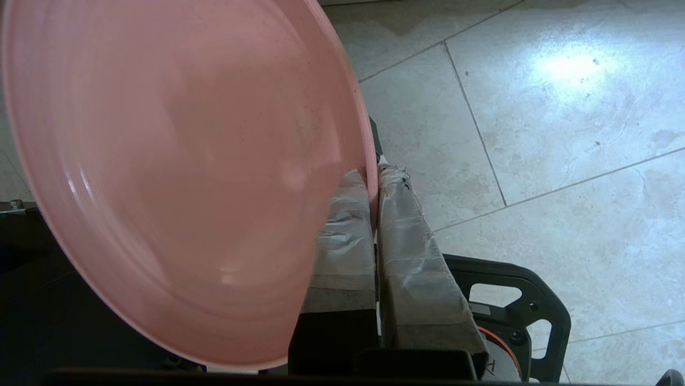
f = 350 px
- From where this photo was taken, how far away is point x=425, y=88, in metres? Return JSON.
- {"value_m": 0.62}
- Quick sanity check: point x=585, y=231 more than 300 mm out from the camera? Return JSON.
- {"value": true}
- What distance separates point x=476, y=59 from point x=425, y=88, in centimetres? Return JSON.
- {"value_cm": 10}
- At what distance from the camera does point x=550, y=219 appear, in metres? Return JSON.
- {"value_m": 0.65}
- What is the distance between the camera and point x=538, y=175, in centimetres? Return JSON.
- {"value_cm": 63}
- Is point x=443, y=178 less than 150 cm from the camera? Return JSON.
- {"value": true}
